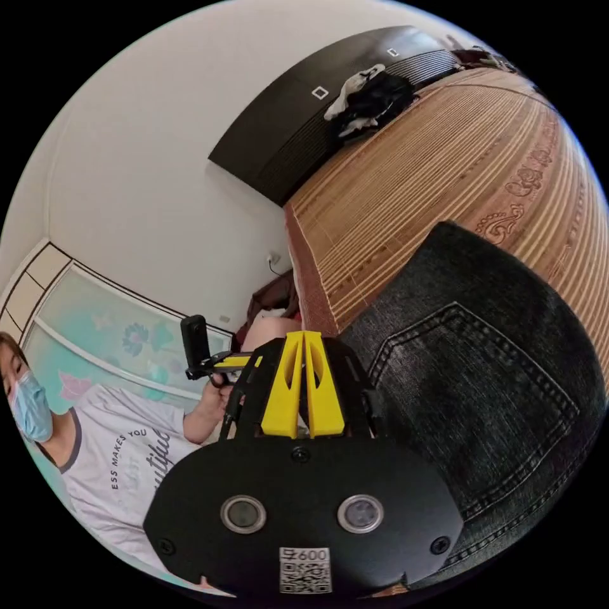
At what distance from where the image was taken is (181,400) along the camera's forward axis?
1452 mm

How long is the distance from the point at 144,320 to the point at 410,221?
2.576m

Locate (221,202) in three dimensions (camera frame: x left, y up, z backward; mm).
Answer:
(666, 865, -1174)

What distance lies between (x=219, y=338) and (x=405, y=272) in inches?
96.28

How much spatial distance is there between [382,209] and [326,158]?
1.003 m

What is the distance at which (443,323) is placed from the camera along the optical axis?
16.1 cm

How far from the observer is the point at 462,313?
147 mm

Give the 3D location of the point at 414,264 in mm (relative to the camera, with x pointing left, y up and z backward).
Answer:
(-150, 64, -214)

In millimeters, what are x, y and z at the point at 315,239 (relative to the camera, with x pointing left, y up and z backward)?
(-31, 220, -522)

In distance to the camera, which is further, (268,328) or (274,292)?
(274,292)

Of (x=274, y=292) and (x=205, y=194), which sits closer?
(x=205, y=194)

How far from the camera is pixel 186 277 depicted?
164.1cm

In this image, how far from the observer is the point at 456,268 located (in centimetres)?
16.2

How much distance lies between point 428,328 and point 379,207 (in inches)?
12.85

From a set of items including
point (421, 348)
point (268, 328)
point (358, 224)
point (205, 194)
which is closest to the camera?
point (421, 348)

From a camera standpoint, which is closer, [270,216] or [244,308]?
[270,216]

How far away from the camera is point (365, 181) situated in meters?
0.451

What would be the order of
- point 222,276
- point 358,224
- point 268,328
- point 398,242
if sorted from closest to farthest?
point 398,242 → point 358,224 → point 268,328 → point 222,276

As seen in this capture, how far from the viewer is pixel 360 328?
0.252 metres

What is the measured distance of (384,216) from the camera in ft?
1.106

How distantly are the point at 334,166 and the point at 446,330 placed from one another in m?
0.912

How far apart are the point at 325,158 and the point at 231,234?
0.976 m

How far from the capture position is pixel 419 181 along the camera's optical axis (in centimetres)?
28.8
